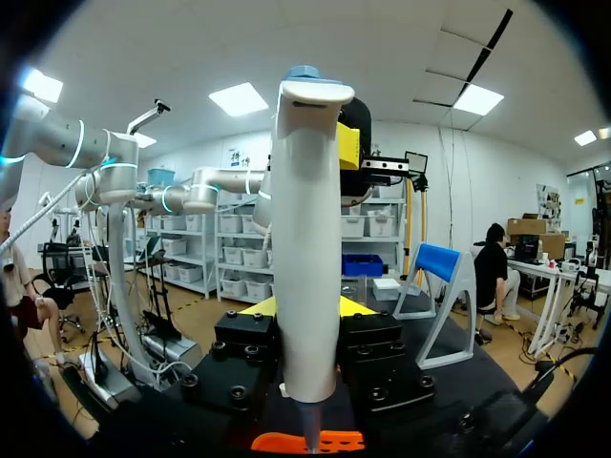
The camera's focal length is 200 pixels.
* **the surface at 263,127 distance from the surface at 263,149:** 0.39 meters
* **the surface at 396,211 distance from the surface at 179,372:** 2.72 meters
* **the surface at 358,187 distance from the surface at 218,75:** 2.33 meters
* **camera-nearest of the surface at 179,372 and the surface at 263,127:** The surface at 179,372
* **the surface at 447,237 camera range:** 2.35 meters
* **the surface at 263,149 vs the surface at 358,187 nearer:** The surface at 358,187
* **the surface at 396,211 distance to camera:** 2.43 meters
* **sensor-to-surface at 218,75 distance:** 1.58 meters
